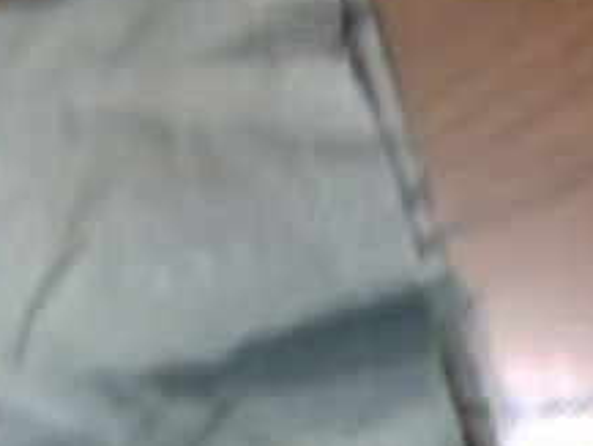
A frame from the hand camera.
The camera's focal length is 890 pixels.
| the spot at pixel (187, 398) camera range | 23.9 cm |
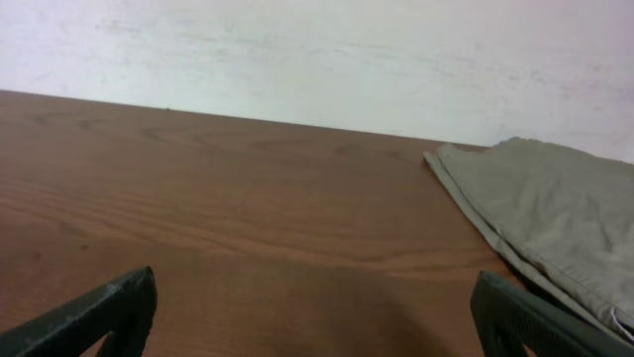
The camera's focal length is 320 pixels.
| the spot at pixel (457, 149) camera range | 54.6 cm |
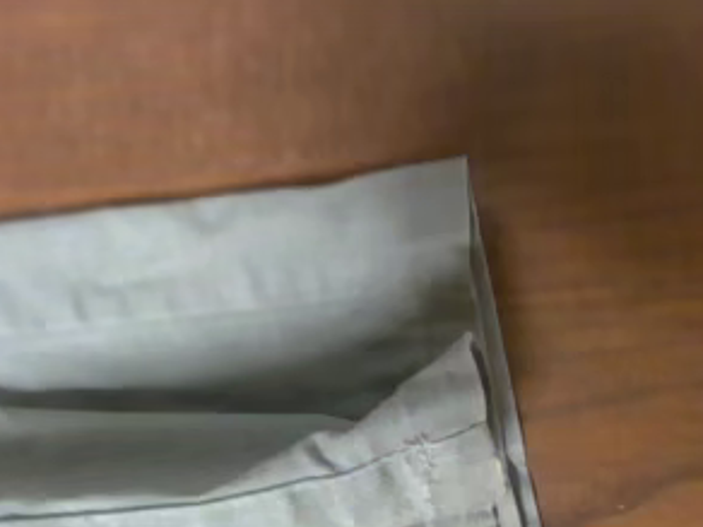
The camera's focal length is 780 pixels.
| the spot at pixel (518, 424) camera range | 22.5 cm |
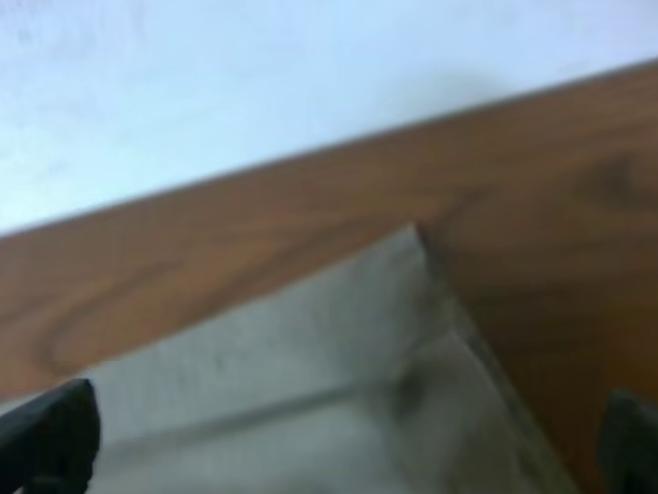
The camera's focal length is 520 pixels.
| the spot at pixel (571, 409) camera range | 21.0 cm |
